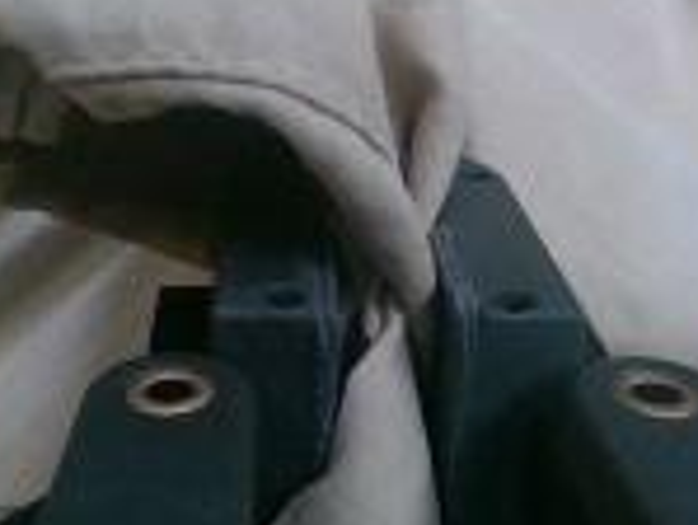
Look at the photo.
Prompt: Can you tell if the spot at pixel column 100, row 442 is closer to the camera than the spot at pixel column 334, row 250? Return a boolean.
Response: true

Prompt: What depth would a depth sensor at the camera report for the spot at pixel column 274, row 428 (mm)? Roughly is fine. Reply in plain English.
Response: Seen from the camera, the spot at pixel column 274, row 428 lies at a depth of 82 mm.

Prompt: Distance, the spot at pixel column 334, row 250 to the spot at pixel column 100, row 442 (mm)? Roughly is fine. Reply in plain English.
Response: The distance separating the spot at pixel column 334, row 250 and the spot at pixel column 100, row 442 is roughly 33 mm.

